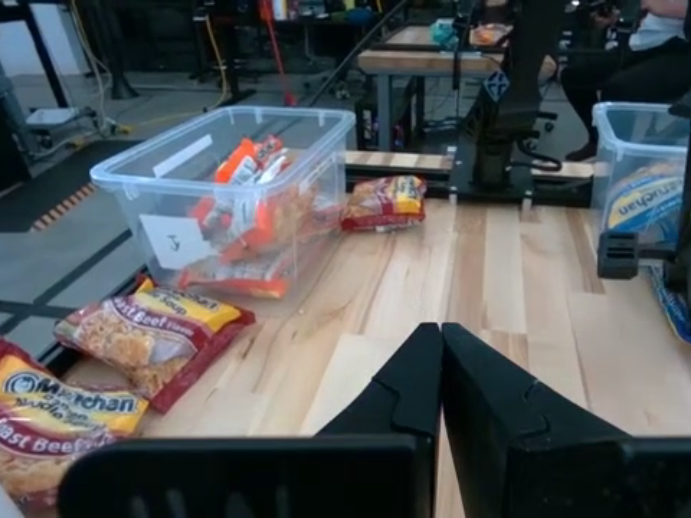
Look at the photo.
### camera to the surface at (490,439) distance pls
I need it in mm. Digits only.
64

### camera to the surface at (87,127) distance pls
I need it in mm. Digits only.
4725

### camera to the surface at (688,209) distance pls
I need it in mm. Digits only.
333

